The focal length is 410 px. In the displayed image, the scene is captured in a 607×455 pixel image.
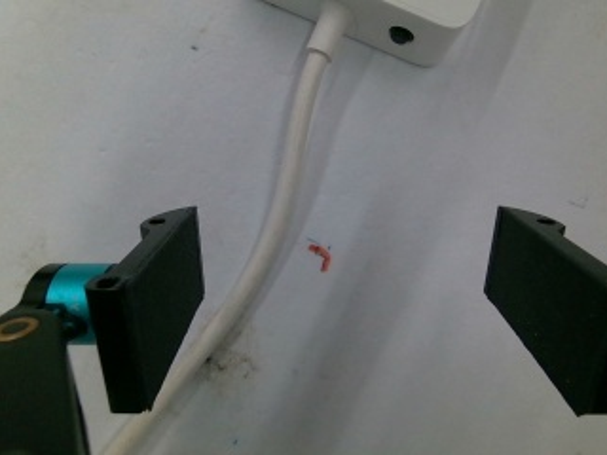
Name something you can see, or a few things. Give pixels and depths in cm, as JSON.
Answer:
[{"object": "white mat", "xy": [478, 143], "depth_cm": 15.8}]

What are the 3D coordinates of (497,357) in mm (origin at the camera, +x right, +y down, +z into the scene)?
(74, 50, 156)

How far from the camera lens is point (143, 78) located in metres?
0.157

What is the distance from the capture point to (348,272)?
15.6 centimetres

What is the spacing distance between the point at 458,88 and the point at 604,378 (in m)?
0.120

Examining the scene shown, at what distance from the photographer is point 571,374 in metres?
0.077

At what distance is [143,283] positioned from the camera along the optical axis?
0.248 ft

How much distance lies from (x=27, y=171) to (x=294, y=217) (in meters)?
0.102

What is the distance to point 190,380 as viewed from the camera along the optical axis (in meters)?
0.154

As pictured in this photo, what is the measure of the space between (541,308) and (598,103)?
0.388 feet

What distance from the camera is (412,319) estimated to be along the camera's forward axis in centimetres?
15.6

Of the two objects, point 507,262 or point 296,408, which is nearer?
point 507,262

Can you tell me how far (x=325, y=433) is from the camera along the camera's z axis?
154 millimetres

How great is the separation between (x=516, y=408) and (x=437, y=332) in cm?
4.2

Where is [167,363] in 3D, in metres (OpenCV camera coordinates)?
(-0.028, 0.028, 0.086)

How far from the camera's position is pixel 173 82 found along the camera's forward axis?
15.8 cm

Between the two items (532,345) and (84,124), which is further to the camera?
(84,124)
